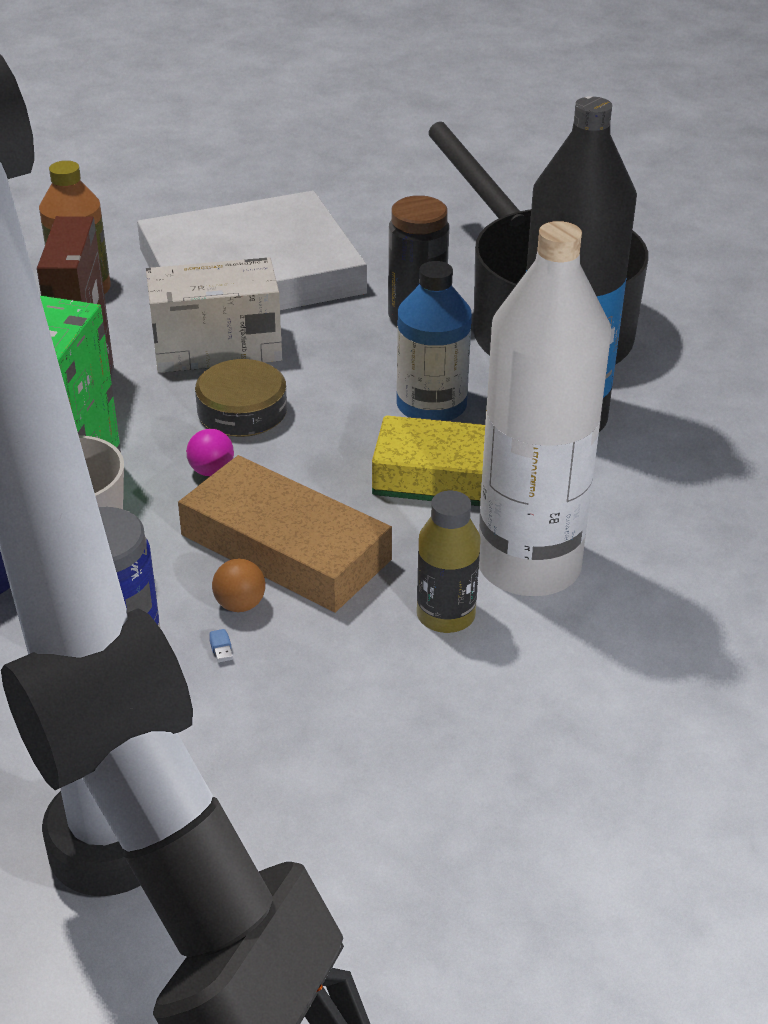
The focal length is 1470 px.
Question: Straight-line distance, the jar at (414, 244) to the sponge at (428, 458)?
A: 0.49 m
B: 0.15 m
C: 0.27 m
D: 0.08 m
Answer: C

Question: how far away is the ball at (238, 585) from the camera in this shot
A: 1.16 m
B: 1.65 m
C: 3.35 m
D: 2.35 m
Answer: A

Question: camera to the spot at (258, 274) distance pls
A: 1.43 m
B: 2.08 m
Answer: A

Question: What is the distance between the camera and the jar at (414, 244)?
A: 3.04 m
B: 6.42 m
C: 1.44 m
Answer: C

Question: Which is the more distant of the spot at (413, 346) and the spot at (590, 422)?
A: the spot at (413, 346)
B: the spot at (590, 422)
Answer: A

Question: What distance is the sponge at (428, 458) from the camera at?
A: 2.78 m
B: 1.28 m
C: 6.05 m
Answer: B

